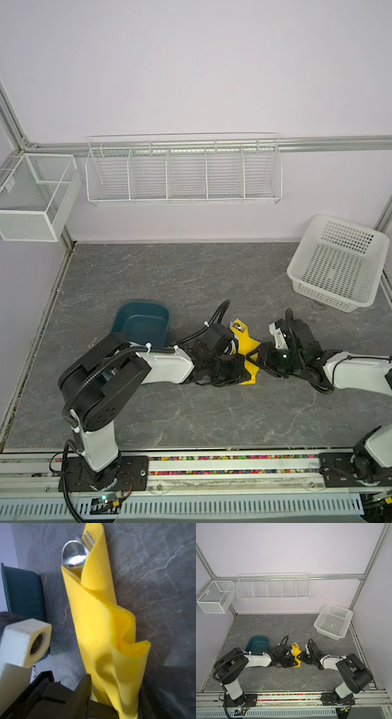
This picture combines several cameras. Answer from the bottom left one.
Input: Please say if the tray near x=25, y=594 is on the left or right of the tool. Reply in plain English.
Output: Left, I think.
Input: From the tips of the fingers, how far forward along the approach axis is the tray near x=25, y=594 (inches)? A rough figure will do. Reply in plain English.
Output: Still 7 inches.
